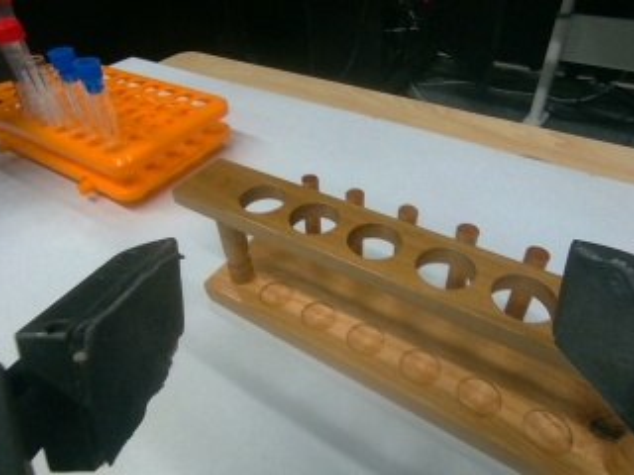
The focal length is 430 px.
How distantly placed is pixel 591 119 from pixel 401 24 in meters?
0.838

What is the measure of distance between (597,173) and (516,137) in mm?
85

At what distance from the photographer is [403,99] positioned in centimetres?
51.2

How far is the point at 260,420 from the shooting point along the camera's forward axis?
21.3 cm

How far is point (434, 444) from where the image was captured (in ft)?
0.650

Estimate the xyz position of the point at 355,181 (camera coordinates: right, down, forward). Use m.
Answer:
(0.032, -0.047, 0.357)

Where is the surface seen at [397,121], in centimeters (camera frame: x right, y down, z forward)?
(8.8, -12.7, 47.1)

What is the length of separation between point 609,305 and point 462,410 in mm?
139

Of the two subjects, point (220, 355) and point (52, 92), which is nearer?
point (220, 355)

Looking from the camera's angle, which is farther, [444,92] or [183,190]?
[444,92]

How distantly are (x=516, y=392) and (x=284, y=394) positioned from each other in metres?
0.112

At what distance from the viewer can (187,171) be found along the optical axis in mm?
384

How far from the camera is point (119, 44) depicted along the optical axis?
134.9 centimetres

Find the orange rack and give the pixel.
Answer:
(123,123)

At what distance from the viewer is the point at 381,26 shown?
1.519 m

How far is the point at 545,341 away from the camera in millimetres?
137

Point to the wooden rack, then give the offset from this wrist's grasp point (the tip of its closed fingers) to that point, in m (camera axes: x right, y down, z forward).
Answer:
[381,287], offset (0.014, 0.013, 0.054)

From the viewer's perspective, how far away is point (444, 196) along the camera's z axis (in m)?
0.334

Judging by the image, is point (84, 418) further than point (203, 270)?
No
